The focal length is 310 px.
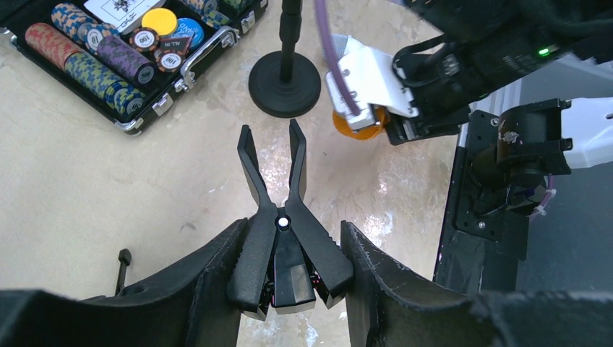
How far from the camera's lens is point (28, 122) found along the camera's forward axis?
0.416 metres

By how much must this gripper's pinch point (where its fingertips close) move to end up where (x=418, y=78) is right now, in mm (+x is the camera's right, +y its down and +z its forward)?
(103, -111, 127)

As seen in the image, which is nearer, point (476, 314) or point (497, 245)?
point (476, 314)

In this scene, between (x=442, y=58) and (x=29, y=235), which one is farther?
(x=29, y=235)

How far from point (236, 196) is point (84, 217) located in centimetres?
19.1

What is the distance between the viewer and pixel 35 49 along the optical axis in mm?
410

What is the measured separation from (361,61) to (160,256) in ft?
1.092

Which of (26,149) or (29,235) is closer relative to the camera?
(29,235)

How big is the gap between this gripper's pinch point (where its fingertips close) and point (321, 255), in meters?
0.041

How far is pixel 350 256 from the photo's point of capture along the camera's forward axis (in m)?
0.111

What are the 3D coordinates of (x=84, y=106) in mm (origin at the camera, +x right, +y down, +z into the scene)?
(-318, -98, 431)

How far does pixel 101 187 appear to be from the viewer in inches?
15.91

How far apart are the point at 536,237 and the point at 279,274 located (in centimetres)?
48.5

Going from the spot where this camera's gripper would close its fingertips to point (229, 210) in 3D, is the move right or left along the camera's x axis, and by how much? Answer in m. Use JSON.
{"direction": "left", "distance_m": 0.102}

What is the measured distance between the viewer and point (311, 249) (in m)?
0.110

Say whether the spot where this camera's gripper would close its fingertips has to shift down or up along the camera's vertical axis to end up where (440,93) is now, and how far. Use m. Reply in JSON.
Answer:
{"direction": "up", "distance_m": 0.097}

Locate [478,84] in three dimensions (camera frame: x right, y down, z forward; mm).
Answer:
(134, -73, 248)

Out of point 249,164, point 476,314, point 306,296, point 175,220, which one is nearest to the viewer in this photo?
point 476,314

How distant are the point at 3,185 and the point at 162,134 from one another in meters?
0.200

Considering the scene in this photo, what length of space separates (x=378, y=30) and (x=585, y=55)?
1.208ft

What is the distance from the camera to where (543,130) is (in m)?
0.339

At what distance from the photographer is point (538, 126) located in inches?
13.42

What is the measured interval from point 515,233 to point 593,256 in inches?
4.85

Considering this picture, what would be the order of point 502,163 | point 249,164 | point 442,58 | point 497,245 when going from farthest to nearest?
point 497,245 → point 502,163 → point 442,58 → point 249,164

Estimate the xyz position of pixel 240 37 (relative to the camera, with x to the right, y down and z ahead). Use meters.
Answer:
(-0.105, -0.205, 0.458)

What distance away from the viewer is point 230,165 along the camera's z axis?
0.433 meters

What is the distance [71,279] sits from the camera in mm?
371
